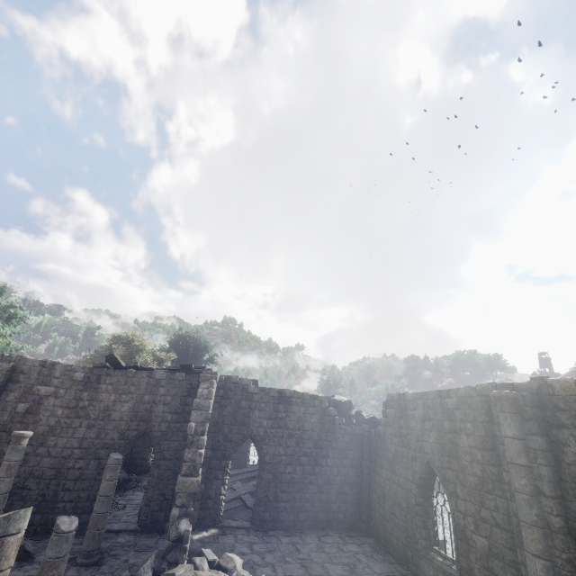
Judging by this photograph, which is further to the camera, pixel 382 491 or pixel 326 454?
pixel 326 454

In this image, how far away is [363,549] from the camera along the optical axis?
13.1 metres

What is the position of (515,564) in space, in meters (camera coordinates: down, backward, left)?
(7.83, -8.15, -6.43)

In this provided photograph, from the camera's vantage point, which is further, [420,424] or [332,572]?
[420,424]

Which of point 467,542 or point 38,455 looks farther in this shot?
point 38,455

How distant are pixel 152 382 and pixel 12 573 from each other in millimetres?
7503

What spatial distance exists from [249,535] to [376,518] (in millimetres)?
6280

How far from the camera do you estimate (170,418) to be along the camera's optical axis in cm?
1484

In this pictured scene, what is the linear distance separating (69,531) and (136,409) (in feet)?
23.3

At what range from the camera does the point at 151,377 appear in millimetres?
15375

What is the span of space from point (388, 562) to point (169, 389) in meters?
12.7

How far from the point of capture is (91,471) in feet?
43.8

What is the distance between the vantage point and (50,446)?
13.3m

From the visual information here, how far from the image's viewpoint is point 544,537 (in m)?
7.26

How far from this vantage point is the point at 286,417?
16.2 meters

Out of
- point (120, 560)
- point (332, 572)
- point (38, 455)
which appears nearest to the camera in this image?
point (332, 572)

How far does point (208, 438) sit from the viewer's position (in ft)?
48.1

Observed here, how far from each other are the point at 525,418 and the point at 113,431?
16705mm

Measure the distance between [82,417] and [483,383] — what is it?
17.5m

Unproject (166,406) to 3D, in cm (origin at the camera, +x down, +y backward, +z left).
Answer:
(617, -1502, 631)

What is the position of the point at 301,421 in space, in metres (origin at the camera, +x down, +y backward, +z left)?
(7.57, -16.31, -0.79)

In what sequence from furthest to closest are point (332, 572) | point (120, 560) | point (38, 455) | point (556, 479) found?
1. point (38, 455)
2. point (120, 560)
3. point (332, 572)
4. point (556, 479)

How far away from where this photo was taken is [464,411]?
10.6 metres
